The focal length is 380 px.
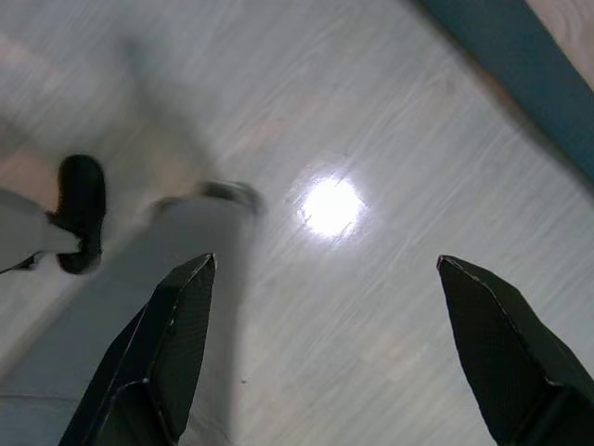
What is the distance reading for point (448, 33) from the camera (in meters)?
0.600

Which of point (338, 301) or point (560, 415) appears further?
point (338, 301)

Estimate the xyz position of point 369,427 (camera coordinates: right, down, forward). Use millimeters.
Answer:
(132, 378, 678)

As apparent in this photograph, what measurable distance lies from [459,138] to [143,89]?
0.528 m

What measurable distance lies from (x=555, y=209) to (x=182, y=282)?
76.0 centimetres

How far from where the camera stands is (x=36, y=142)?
1.941 ft

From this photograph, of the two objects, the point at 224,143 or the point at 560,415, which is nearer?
the point at 560,415

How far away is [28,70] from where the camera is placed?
57.6 cm

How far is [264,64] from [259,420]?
611 mm

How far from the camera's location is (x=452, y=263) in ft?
0.345

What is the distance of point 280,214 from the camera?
0.632 m

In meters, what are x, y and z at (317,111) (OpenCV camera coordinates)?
(0.034, -0.176, 0.616)

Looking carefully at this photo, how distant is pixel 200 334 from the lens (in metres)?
0.095

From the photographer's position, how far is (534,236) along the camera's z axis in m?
0.676

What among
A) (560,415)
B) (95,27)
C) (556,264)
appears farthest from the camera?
(556,264)

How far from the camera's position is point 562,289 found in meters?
0.691

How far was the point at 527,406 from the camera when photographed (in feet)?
0.232

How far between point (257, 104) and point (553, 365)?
1.939 ft

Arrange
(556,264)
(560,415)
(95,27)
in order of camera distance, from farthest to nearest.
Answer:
(556,264)
(95,27)
(560,415)

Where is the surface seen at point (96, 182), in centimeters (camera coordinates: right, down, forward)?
(-31.1, -5.6, 58.3)

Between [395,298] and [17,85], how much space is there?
705 millimetres

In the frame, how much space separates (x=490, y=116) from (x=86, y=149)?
26.26 inches
